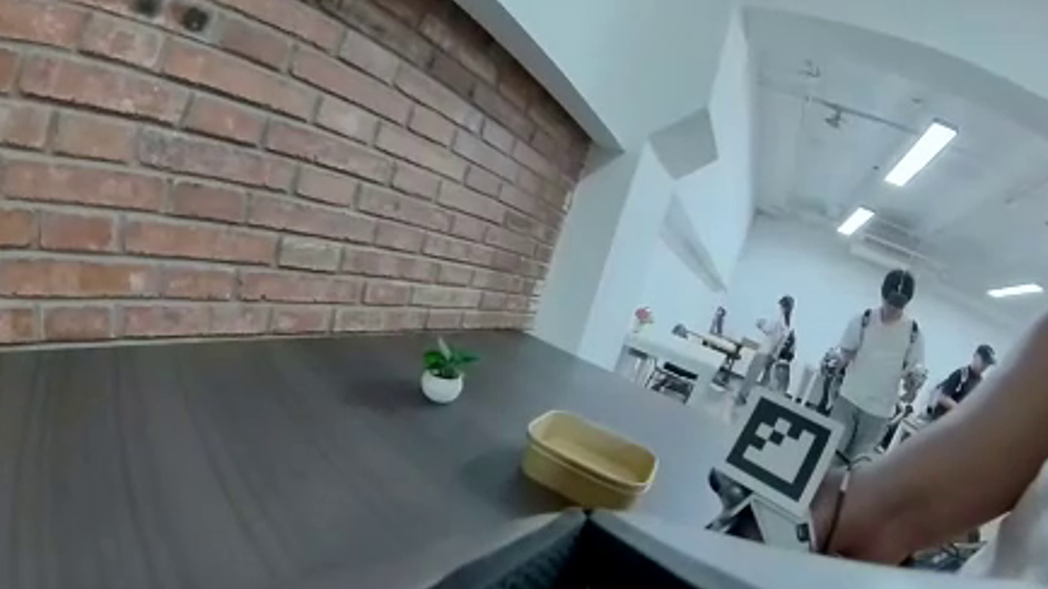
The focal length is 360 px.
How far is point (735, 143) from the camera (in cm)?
251.5
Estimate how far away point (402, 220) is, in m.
0.687
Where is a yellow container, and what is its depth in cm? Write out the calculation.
Position in the image: (563, 467)
Edge pixels: (529, 438), (645, 492)
Span in pixels = sqrt((645 - 529)**2 + (492 - 438)**2) = 128 px
Physical span ~ 14.9 cm
Depth = focal length * physical span / span in pixels = 360 * 14.9 / 128 = 41.9 cm
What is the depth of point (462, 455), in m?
0.437
